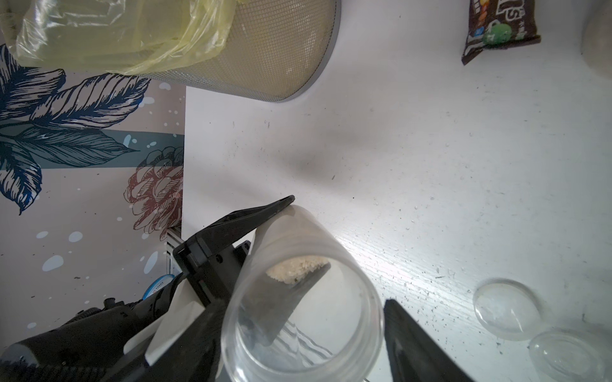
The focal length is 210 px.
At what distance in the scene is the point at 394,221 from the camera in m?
0.300

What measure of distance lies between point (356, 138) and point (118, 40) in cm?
26.6

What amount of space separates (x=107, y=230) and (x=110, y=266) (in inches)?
3.87

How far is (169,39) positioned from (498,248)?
370mm

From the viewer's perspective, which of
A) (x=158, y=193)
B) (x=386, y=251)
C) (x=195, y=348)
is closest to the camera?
(x=195, y=348)

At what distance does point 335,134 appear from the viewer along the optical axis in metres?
0.333

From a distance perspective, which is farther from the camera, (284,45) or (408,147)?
(408,147)

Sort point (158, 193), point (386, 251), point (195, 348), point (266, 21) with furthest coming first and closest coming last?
1. point (158, 193)
2. point (386, 251)
3. point (266, 21)
4. point (195, 348)

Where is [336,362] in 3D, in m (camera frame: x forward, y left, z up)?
(0.097, -0.014, -0.074)

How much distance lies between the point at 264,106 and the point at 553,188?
40.2 cm

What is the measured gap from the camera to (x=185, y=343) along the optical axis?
2.71 inches

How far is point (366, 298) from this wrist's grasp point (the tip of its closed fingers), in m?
0.028

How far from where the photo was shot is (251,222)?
0.178 metres

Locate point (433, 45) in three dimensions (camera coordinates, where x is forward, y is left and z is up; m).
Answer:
(0.254, -0.153, 0.158)

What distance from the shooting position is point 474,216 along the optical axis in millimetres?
251

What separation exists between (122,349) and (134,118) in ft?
1.758

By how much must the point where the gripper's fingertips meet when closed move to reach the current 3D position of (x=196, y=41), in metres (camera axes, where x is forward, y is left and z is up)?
(0.073, 0.085, 0.159)

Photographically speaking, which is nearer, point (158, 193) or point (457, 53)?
point (457, 53)

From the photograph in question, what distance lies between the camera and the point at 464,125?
246 mm

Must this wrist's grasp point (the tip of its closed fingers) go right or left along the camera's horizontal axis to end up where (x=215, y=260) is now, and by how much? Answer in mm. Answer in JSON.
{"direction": "left", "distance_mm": 73}

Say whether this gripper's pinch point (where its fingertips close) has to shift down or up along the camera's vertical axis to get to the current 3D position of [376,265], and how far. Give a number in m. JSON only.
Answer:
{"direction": "down", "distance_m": 0.056}

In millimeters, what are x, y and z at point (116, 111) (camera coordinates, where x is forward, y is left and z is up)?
(494, 433, 166)

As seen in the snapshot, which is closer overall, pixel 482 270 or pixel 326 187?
pixel 482 270

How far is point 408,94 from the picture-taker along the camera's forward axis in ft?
0.897

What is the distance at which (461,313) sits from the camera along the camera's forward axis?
26.8cm

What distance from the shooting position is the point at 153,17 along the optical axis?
0.140m

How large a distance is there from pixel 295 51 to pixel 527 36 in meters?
0.237
